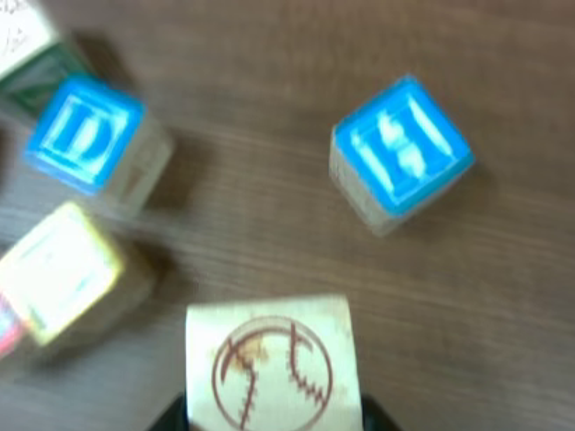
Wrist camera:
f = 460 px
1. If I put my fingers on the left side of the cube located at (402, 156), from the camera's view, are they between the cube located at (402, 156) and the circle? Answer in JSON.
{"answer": "yes"}
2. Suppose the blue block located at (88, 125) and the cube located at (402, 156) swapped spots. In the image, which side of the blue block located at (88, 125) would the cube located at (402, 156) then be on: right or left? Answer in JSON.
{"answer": "left"}
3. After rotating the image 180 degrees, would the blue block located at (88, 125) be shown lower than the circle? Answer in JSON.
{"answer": "yes"}
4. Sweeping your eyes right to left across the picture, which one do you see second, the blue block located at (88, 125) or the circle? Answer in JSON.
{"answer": "the blue block"}
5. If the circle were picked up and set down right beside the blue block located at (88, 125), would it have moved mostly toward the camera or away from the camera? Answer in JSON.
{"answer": "away from the camera"}
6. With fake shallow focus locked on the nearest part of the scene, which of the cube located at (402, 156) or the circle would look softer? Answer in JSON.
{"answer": "the cube"}
